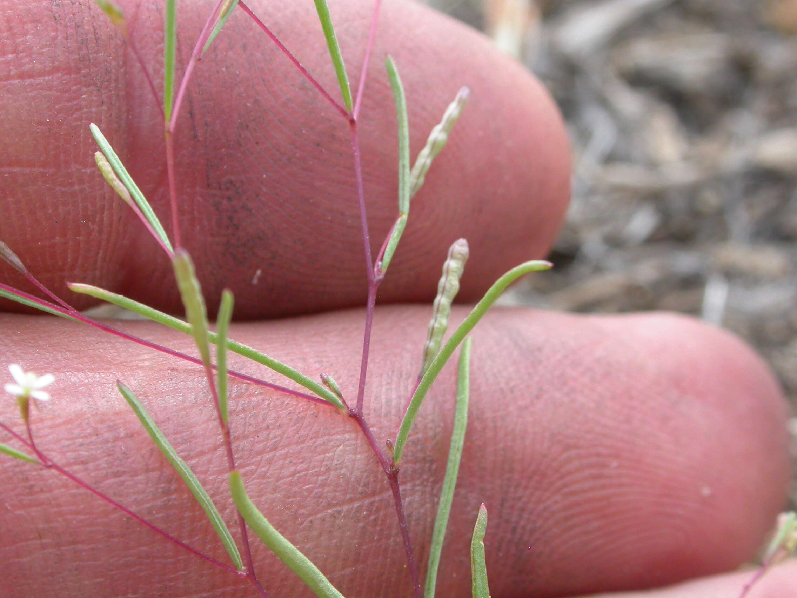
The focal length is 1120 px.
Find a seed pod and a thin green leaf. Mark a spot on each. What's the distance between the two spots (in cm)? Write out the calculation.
Seed pod: at (444, 300), depth: about 6.5 cm
Thin green leaf: at (211, 337), depth: about 6.4 cm
Gap across the image: about 1.4 cm
Depth gap = 6.5 - 6.4 = 0.1 cm
Straight-line distance = sqrt(gap across the image^2 + depth gap^2) = sqrt(1.4^2 + 0.1^2) = 1.4 cm
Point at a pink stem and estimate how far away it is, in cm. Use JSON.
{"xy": [231, 468], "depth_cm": 6.0}
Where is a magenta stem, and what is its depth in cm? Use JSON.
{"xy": [172, 186], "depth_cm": 6.2}
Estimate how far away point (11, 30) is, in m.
0.071
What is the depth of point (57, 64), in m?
0.073
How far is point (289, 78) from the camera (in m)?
0.080
